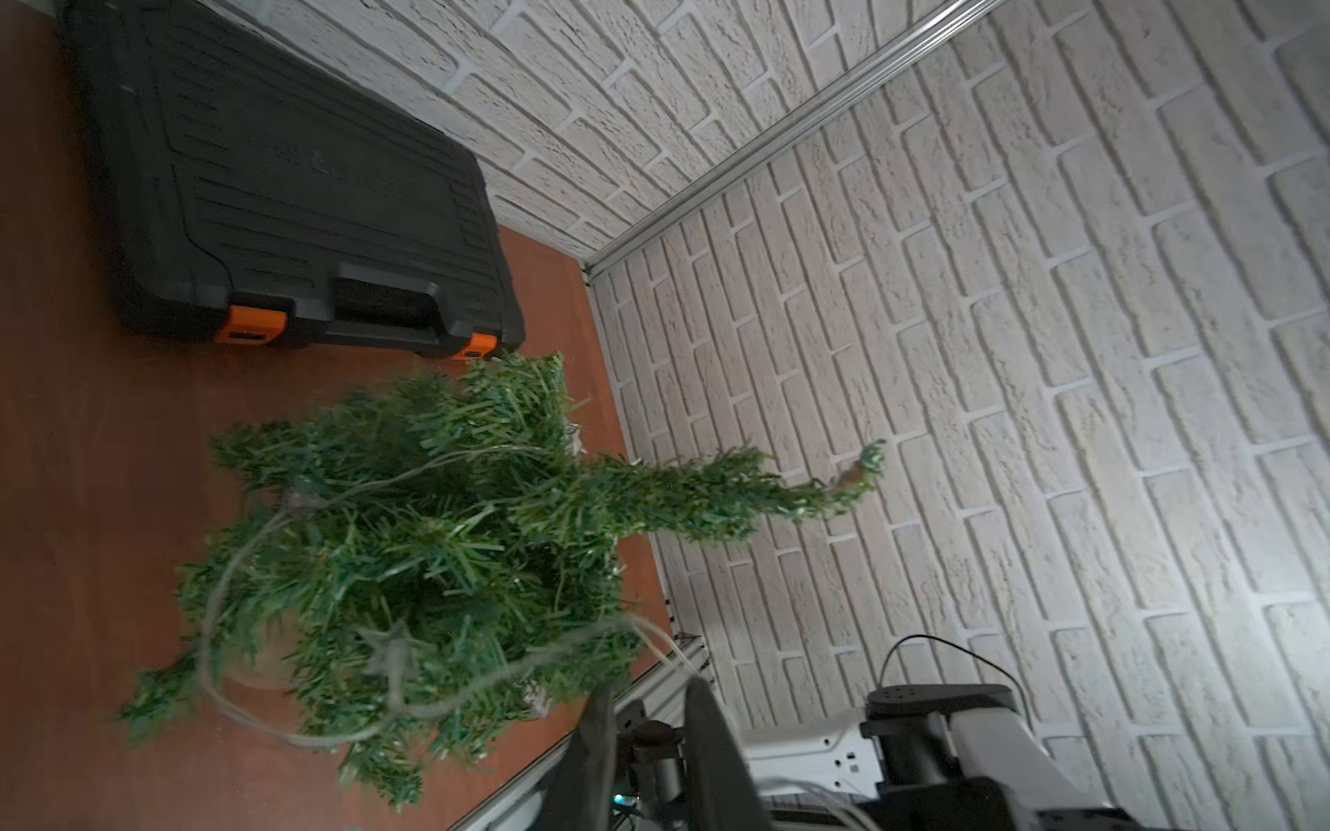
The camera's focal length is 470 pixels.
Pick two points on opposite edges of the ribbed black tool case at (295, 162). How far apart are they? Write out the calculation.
Actual size: about 27.4 cm
Endpoints: (284, 343), (302, 63)
Size in pixels = sqrt((302 - 284)^2 + (343 - 63)^2) = 281 px
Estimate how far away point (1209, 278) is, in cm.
51.9
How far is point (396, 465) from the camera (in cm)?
22.2
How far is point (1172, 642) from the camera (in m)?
0.534
